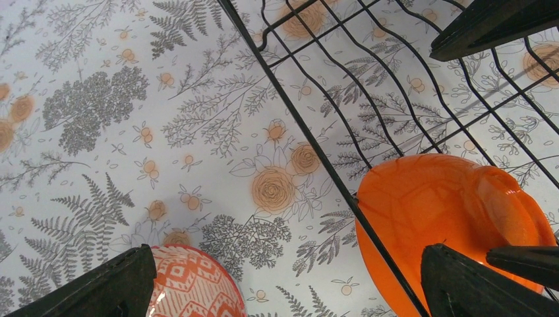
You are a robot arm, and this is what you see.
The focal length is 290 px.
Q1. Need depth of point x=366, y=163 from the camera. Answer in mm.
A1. Approximately 250 mm.

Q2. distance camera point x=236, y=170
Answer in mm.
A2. Close to 269 mm.

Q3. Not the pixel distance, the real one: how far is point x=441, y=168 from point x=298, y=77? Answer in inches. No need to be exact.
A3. I get 6 in.

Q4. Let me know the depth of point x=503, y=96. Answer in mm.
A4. 241 mm.

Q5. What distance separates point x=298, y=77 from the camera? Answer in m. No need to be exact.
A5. The depth is 0.27 m.

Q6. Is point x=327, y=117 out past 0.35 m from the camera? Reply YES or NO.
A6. NO

